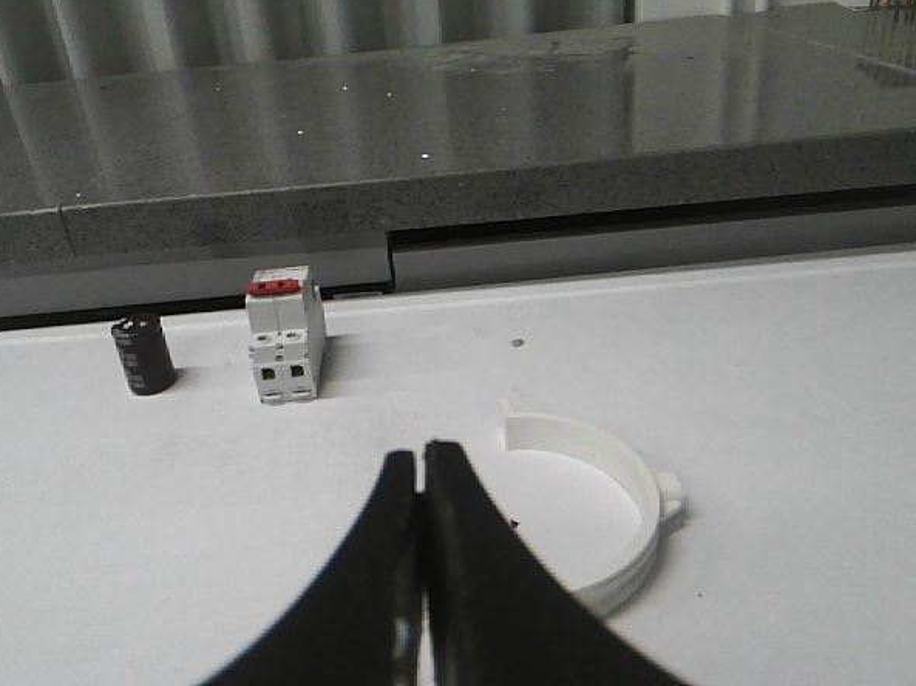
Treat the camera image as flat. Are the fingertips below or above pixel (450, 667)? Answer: Above
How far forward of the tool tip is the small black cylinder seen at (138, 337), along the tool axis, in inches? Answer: About 13.3 inches
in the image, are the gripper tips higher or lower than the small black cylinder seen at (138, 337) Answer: Lower
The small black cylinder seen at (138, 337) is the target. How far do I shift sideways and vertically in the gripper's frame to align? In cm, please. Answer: 17.9 centimeters left and 11.9 centimeters down
